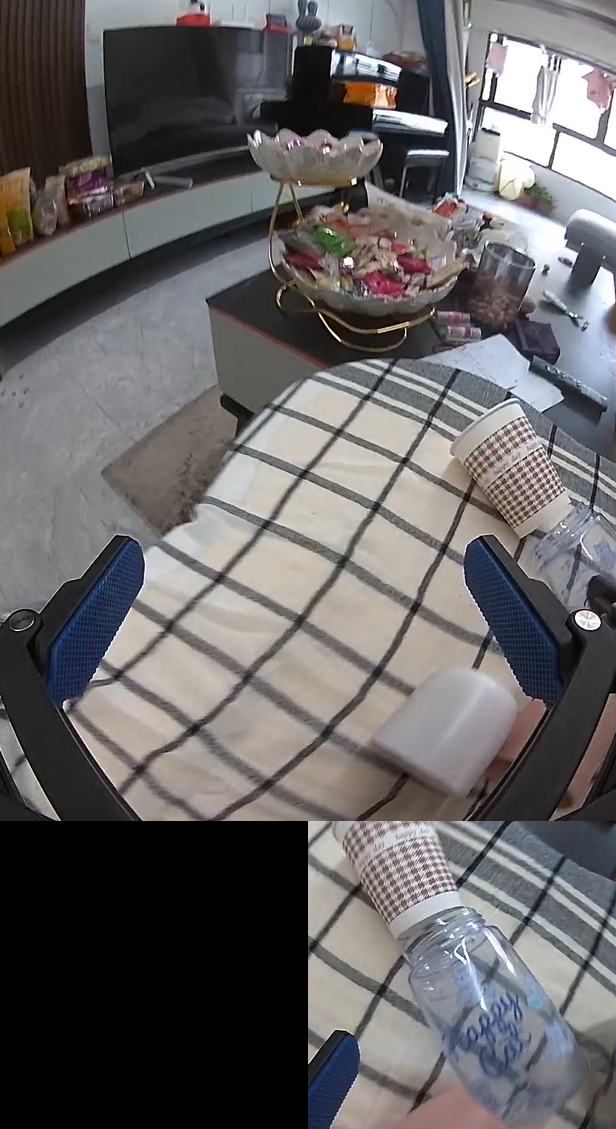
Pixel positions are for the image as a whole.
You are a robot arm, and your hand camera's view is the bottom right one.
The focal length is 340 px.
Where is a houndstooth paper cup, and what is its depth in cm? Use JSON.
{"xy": [401, 862], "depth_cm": 19.5}
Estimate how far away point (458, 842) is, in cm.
27.9
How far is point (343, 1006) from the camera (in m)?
0.209
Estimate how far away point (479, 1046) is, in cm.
16.3
